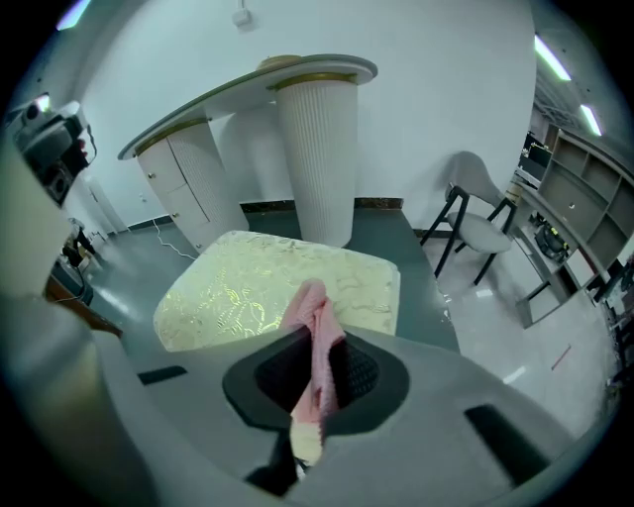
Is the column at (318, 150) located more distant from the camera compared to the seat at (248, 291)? Yes.
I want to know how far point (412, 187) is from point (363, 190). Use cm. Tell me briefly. About 37 cm apart.
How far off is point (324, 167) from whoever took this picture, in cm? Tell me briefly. I'd estimate 48 cm.
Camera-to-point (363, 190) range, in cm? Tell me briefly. Roughly 98 cm.
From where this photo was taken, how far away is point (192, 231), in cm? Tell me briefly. Roughly 66 cm.
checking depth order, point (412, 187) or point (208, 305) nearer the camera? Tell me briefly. Point (208, 305) is closer.
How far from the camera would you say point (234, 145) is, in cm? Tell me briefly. Depth: 80 cm.
